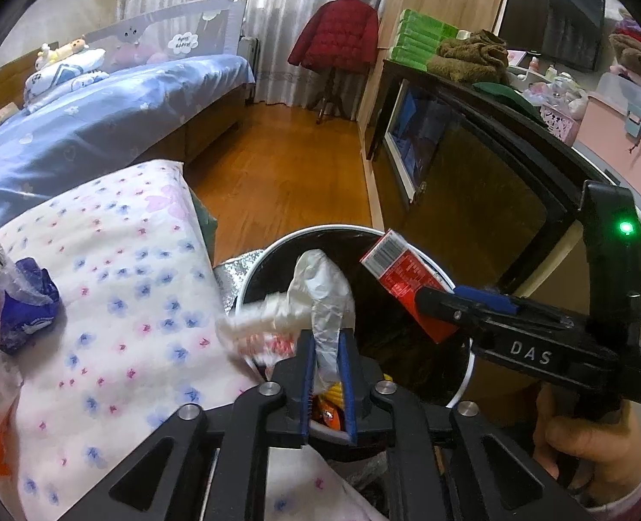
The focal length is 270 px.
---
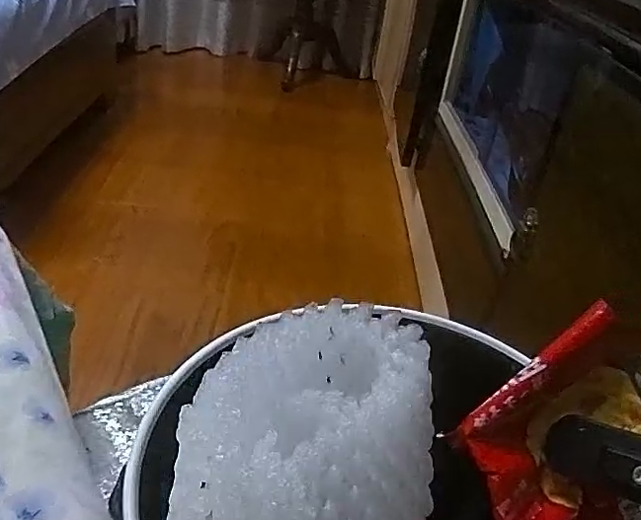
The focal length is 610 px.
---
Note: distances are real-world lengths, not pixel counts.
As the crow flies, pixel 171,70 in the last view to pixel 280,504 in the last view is 2.145 meters.
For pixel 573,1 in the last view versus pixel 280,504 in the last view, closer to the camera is pixel 280,504 in the last view.
